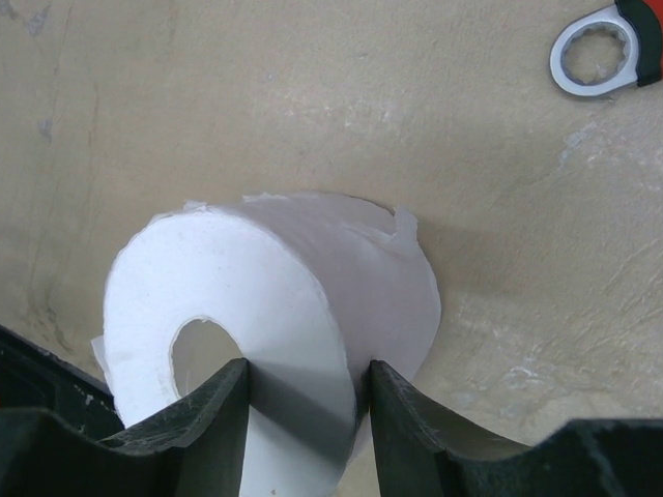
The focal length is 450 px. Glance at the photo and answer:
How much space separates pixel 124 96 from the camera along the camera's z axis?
0.929 feet

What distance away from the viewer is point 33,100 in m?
0.318

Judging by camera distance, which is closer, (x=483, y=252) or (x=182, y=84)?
(x=483, y=252)

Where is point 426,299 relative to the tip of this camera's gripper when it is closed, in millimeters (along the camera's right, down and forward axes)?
(51, -14, 65)

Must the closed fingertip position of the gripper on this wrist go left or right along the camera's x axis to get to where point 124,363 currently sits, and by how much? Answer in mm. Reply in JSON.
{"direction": "left", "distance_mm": 73}

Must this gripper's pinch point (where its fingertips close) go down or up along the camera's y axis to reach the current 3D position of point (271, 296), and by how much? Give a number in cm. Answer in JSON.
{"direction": "up", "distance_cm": 2.3}

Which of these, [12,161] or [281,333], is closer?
[281,333]

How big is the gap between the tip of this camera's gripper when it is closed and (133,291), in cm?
7.0

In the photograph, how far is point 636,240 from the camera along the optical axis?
18.7 centimetres

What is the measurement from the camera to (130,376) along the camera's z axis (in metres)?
0.169

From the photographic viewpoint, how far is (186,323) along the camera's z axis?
152mm

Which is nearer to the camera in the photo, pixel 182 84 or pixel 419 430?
pixel 419 430

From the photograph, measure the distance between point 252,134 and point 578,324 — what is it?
189 mm

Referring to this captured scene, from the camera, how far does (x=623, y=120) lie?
182 millimetres

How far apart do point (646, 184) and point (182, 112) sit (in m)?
0.238

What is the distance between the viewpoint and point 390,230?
0.204 m

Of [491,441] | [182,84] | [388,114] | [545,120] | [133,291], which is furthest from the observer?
[182,84]

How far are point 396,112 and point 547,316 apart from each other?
117 millimetres

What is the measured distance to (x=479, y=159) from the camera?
0.206m

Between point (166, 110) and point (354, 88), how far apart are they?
0.403 feet

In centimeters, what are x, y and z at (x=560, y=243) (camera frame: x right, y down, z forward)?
(10.0, -0.2, 19.8)

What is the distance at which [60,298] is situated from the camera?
1.131 feet

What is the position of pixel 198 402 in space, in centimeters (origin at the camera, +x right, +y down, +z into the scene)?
(-2.9, 3.4, 9.8)

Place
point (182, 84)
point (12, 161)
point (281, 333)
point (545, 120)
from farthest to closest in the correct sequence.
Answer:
point (12, 161) > point (182, 84) > point (545, 120) > point (281, 333)

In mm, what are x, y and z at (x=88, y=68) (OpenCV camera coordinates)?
(-161, -119, 292)

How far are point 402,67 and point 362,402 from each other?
155 millimetres

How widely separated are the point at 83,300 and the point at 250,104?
206 mm
